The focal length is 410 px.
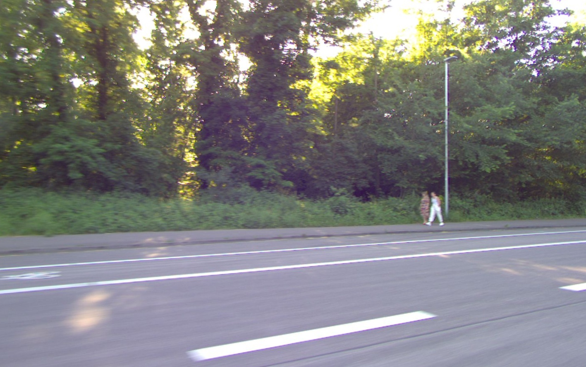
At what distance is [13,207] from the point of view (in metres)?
14.4

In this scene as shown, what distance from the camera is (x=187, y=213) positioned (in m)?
16.5

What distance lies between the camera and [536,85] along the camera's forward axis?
3152cm

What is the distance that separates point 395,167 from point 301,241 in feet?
53.2

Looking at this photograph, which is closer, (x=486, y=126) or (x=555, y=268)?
(x=555, y=268)

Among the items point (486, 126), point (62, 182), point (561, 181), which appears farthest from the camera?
point (561, 181)

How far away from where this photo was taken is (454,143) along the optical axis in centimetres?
2387

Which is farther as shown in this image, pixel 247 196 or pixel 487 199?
pixel 487 199

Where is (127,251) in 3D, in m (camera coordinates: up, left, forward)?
(-1.72, 4.38, 10.40)

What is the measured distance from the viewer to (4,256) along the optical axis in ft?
31.2

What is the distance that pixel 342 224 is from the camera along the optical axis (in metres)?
18.5

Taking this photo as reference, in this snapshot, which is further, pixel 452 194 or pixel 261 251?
pixel 452 194

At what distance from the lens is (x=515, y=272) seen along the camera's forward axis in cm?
759

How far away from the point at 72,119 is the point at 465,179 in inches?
907

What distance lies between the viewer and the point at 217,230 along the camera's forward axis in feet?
48.7

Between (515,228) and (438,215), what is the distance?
3.22m

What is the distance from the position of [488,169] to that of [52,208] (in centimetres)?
2420

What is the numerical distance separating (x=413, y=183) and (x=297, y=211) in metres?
9.32

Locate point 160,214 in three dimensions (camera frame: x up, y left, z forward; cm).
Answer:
(-122, 545, 1632)

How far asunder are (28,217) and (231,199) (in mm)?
8613

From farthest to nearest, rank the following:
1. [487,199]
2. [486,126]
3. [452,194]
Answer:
[487,199] → [452,194] → [486,126]

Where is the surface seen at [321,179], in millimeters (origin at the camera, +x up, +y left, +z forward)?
(196, -1569, 23329)

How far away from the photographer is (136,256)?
371 inches
